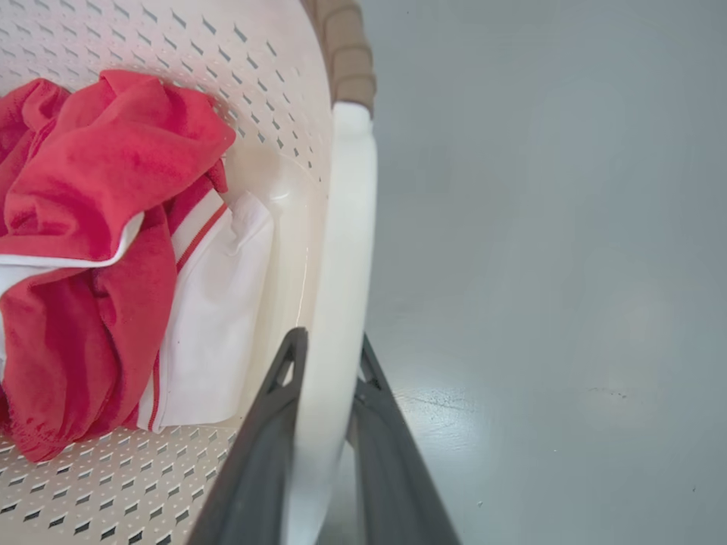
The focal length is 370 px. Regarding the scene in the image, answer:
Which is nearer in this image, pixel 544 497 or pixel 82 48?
pixel 82 48

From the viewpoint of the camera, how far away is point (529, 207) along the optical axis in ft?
0.726

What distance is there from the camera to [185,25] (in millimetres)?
125

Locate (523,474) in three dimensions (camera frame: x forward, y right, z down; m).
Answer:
(0.226, 0.091, 0.116)

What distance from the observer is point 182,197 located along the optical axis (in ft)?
0.560

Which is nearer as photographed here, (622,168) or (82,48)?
(82,48)

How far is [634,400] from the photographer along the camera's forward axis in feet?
0.728

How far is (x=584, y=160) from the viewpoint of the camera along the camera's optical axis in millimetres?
219

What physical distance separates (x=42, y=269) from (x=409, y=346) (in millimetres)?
185

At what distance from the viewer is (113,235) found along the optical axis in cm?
13.5

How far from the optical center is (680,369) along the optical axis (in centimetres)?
22.1

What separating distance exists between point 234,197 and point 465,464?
0.202m

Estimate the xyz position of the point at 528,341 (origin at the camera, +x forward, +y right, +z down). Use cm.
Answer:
(22.4, 9.2, 3.9)

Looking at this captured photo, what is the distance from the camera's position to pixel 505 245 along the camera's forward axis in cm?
22.2

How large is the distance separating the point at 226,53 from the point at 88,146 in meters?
0.065

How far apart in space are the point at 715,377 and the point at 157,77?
325 mm

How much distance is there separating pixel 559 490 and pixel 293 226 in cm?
21.3

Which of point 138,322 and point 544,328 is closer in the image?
point 138,322

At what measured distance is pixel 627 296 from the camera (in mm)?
221

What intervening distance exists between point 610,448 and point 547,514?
0.052 m

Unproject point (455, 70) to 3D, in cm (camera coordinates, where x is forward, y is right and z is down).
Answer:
(22.0, 5.2, -11.5)
